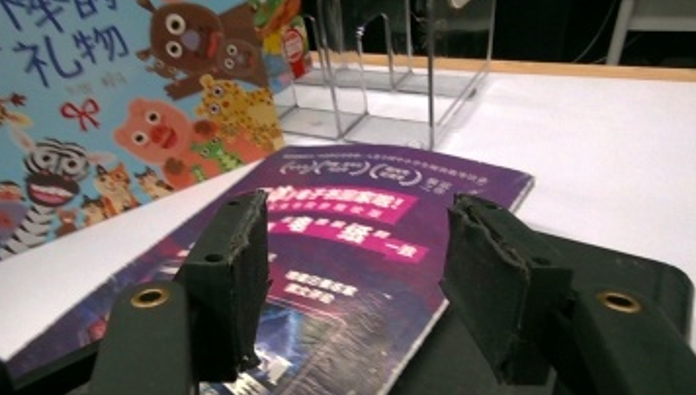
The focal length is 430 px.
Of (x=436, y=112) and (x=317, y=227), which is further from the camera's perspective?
(x=436, y=112)

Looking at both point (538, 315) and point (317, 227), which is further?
point (317, 227)

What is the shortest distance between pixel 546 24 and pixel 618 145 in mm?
1409

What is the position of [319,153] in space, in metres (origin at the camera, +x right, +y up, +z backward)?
(-0.019, 0.029, -0.281)

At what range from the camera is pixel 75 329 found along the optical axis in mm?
208

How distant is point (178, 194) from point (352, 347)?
232mm

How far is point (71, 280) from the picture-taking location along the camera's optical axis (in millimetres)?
263

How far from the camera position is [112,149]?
0.974 ft

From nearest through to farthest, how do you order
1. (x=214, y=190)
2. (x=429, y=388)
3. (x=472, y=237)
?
(x=472, y=237) < (x=429, y=388) < (x=214, y=190)

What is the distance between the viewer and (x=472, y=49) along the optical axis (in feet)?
1.159

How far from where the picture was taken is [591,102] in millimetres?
355

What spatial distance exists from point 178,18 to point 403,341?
0.845 feet

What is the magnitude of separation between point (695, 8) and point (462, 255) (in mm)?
1880

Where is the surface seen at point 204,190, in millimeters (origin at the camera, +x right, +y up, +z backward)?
(-114, 5, -329)

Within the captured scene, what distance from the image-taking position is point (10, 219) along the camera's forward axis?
0.928 ft

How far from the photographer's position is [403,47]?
0.425 metres

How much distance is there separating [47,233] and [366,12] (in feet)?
1.001

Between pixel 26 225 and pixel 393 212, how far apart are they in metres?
0.266

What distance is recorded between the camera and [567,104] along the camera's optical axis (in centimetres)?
35.6

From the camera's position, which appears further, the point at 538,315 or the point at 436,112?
the point at 436,112

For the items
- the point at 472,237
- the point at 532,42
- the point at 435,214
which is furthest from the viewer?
the point at 532,42

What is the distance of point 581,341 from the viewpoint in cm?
6.6

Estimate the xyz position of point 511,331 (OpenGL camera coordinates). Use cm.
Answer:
(2.9, -2.4, -7.7)
